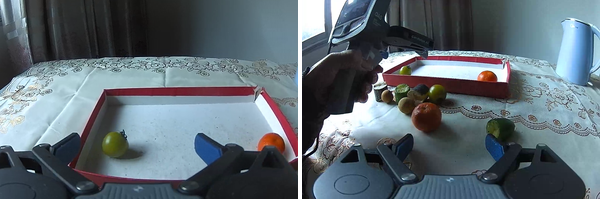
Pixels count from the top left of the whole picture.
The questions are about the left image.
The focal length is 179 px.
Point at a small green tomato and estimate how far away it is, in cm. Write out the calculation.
Location: (115, 144)
Edges: (101, 147), (128, 142)
Size in pixels = sqrt((128 - 101)^2 + (147 - 142)^2) = 27 px
Actual size: about 3.5 cm
Distance from the camera = focal length * actual size / size in pixels = 179 * 3.5 / 27 = 23.2 cm
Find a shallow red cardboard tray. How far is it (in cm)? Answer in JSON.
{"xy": [177, 91], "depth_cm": 32.5}
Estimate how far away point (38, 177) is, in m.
0.061
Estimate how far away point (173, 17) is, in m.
1.089
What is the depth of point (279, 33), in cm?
72.2
